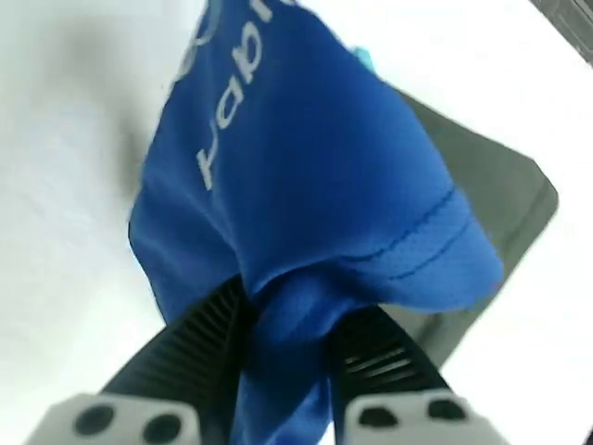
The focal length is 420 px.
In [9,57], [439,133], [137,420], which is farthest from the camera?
[439,133]

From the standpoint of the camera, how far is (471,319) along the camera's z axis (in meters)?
0.33

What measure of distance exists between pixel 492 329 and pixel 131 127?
0.30 m

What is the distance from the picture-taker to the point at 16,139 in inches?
8.64

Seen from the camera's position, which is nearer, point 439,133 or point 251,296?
point 251,296

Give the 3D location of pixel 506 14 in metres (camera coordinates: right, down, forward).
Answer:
(0.145, -0.151, 0.303)

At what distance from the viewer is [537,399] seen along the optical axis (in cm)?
35.5

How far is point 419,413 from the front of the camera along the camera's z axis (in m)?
0.08

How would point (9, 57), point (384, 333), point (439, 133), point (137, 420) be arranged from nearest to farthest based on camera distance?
point (137, 420), point (384, 333), point (9, 57), point (439, 133)

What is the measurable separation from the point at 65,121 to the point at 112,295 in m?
0.10

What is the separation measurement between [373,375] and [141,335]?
0.20 metres

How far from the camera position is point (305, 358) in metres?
0.10

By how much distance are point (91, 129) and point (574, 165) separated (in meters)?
0.35

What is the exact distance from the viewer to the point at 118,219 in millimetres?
239

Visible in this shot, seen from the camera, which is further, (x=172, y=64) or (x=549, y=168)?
(x=549, y=168)

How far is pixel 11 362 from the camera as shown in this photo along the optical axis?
230 millimetres

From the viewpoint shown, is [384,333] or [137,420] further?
[384,333]

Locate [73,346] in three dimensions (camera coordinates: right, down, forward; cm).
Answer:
(-13.3, 7.0, 23.9)

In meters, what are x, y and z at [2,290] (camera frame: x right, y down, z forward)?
(-0.164, 0.037, 0.225)

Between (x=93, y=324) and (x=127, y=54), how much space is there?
0.15 meters

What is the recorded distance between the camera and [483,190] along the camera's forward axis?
30.9 centimetres

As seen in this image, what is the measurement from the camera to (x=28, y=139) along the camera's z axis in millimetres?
221

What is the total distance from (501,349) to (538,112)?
18.7 centimetres
